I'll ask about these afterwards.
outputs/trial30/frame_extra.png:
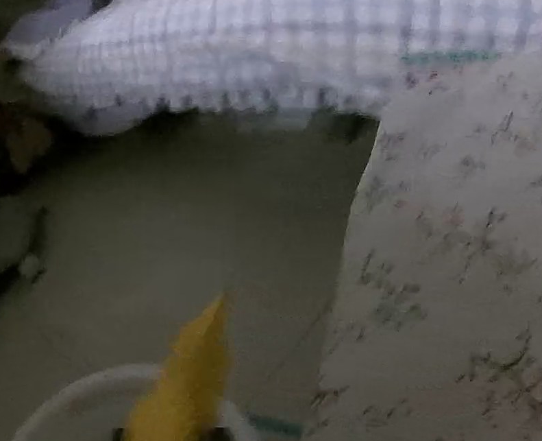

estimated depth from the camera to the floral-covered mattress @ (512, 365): 163mm
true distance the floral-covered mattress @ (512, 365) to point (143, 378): 203mm
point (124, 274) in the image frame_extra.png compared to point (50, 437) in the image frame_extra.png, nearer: point (50, 437) in the image frame_extra.png
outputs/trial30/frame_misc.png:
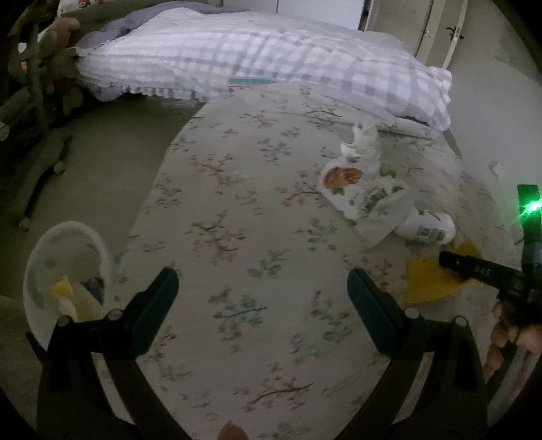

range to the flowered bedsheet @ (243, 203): 209mm
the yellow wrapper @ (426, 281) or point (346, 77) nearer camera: the yellow wrapper @ (426, 281)
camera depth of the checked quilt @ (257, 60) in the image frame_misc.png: 329mm
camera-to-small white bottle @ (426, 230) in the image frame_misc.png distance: 184mm
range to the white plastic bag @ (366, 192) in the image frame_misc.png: 193mm
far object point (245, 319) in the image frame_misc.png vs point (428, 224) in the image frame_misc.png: point (428, 224) in the image frame_misc.png
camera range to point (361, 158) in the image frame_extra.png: 856mm
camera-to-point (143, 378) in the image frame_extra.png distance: 230mm
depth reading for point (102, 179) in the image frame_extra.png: 1127mm
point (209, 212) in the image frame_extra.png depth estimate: 854mm
